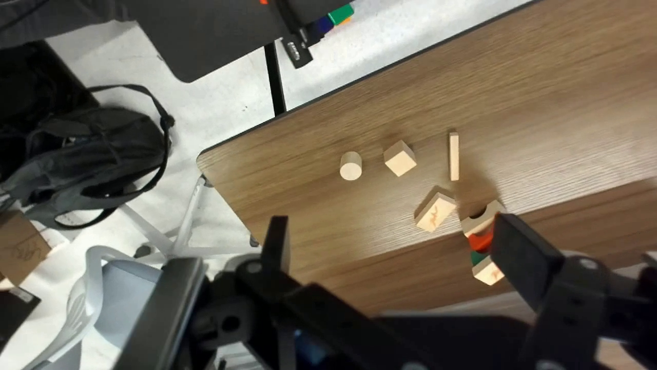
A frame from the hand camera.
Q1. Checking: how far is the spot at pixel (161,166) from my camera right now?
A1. 129.3 centimeters

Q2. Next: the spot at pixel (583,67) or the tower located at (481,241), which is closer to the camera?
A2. the spot at pixel (583,67)

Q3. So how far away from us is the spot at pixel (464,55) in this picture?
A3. 43.3 centimeters

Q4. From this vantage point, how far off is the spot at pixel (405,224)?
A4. 58.4 centimeters

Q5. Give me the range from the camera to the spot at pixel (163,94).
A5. 130.3 centimeters

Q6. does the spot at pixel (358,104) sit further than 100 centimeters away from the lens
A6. nope

